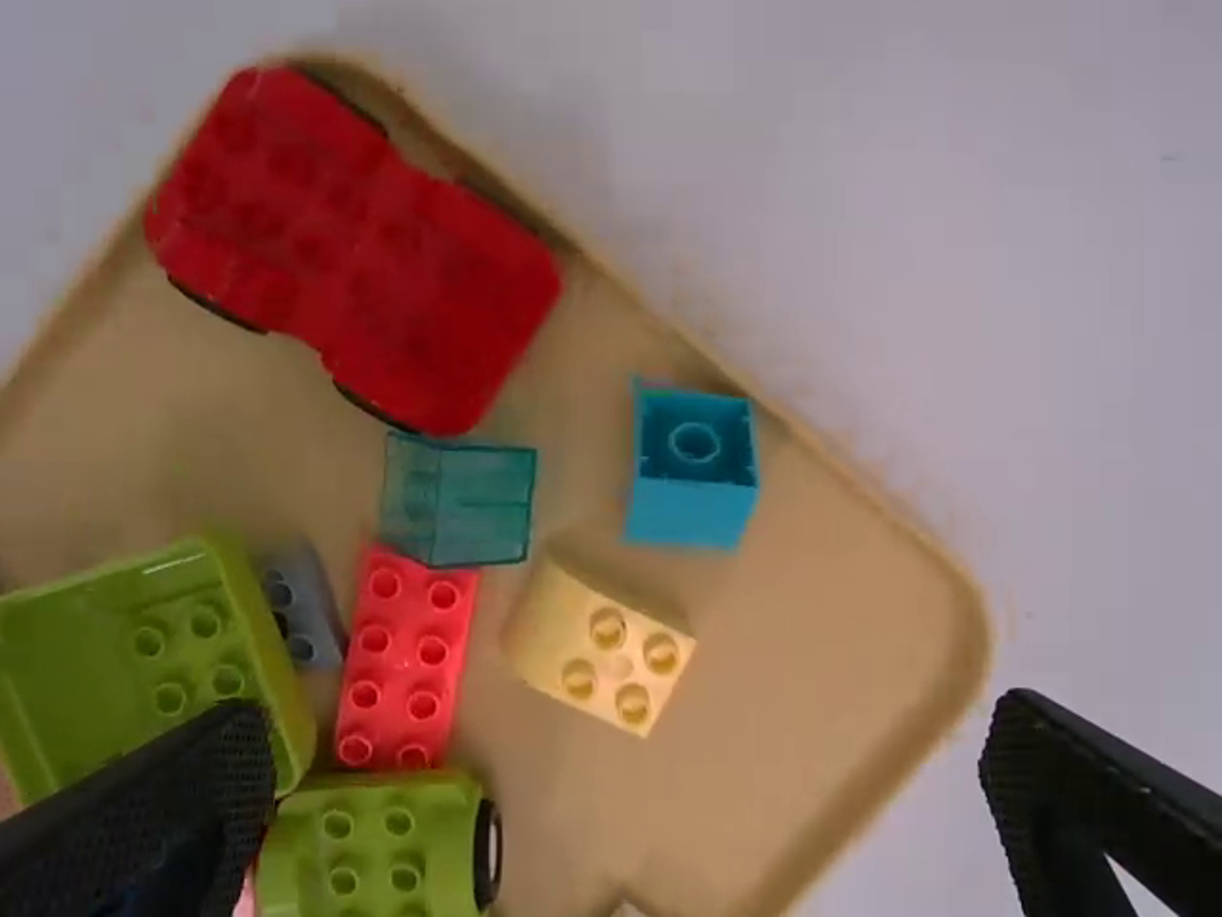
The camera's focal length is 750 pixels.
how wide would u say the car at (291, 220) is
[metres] around 0.052 m
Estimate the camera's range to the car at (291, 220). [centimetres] around 18.4 cm
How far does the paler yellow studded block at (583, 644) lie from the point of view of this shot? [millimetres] around 204 mm
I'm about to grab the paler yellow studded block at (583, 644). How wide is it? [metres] around 0.033 m
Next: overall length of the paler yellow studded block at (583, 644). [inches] around 2.0 in
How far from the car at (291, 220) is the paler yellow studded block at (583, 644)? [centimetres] around 13.3 cm
